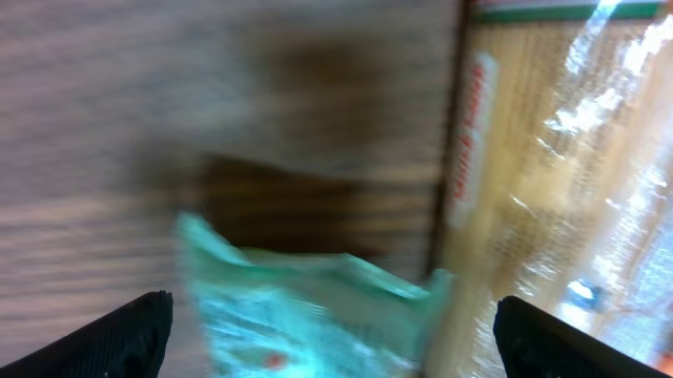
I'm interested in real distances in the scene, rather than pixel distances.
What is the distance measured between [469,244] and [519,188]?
0.02 metres

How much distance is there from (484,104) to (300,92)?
0.172 feet

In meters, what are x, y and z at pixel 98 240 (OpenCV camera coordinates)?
(-0.079, 0.018, 0.114)

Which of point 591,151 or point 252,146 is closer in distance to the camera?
point 591,151

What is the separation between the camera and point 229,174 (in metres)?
0.11

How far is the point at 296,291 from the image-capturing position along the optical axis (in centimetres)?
10.5

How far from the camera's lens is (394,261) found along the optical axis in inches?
5.10

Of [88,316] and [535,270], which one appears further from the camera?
[88,316]

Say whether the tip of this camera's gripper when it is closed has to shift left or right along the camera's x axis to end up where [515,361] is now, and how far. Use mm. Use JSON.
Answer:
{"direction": "right", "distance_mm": 46}

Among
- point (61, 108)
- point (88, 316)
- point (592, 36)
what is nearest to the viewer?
point (592, 36)

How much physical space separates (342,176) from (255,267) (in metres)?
0.04

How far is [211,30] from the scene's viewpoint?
93 millimetres

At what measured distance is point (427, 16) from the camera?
0.320 feet

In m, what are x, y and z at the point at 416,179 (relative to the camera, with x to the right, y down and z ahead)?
(0.029, -0.003, 0.117)

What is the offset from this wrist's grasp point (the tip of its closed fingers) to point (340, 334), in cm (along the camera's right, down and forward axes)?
(0.2, 1.2, 1.4)

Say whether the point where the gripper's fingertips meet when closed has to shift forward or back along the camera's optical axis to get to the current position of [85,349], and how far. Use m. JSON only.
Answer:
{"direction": "back", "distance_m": 0.031}

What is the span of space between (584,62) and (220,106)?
0.313 ft

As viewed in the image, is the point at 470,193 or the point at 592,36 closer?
the point at 592,36

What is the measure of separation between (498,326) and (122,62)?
0.13 m

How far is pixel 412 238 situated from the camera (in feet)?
0.41

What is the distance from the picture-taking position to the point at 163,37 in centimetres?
9.3

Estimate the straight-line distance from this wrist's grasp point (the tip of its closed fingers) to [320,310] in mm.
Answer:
12

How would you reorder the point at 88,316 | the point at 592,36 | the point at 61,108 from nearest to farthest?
1. the point at 592,36
2. the point at 61,108
3. the point at 88,316

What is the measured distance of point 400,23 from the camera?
0.320 ft

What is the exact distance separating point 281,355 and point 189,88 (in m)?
0.09

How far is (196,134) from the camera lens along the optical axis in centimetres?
10.4

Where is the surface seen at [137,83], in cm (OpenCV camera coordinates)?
(-5.6, -3.0, 9.7)
